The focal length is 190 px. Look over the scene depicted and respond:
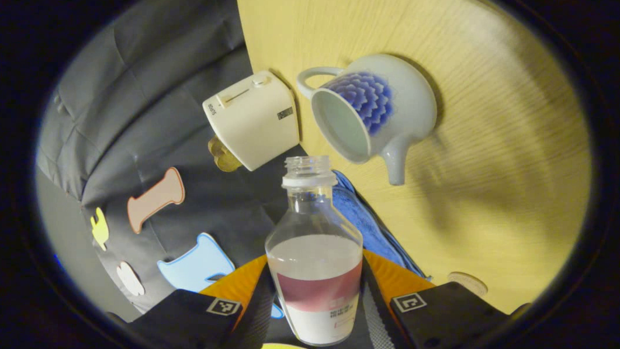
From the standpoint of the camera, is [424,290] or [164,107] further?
[164,107]

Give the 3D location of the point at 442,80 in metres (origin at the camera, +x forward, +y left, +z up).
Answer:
(0.085, -0.087, 0.070)

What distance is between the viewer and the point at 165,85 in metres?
0.26

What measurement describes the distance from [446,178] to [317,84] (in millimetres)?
184

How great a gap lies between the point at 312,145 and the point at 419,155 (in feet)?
1.02

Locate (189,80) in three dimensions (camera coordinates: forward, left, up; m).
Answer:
(0.284, 0.254, 0.224)

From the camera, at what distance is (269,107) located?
281 millimetres

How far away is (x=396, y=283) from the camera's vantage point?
0.08 m

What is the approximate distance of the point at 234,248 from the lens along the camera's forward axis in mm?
437

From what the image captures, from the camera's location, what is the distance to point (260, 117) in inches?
11.34

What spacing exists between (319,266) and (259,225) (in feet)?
1.34

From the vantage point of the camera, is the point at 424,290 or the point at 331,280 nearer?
the point at 424,290

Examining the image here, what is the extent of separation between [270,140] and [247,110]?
0.346ft

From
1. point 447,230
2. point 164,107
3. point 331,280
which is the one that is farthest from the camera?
point 164,107

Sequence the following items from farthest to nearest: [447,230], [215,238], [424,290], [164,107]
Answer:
[215,238] → [164,107] → [447,230] → [424,290]

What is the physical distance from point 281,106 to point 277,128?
0.205 ft

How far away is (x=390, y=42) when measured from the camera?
93 mm

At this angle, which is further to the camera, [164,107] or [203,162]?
[203,162]

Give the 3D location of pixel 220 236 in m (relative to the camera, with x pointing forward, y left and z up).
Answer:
(0.442, 0.246, -0.192)

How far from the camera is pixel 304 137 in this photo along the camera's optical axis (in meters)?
0.45

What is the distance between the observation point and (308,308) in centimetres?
9.0

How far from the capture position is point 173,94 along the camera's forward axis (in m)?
0.29

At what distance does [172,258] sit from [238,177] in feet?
1.23
